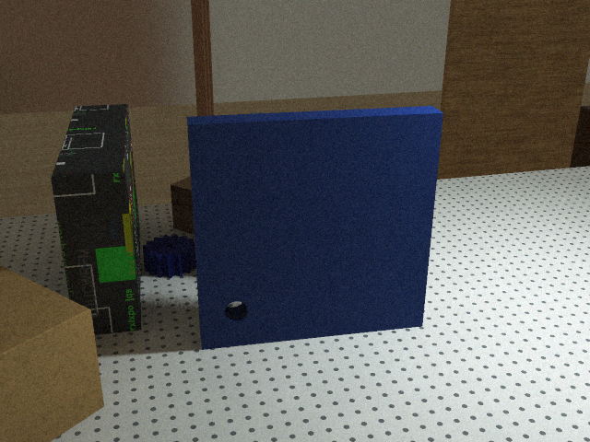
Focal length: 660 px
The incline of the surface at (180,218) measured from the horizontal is 90°.
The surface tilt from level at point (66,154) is 0°.
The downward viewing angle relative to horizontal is 24°.
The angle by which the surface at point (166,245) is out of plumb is 88°.
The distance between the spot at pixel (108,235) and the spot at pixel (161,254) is 12.3 centimetres.
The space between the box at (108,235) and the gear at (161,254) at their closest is 0.4 centimetres.
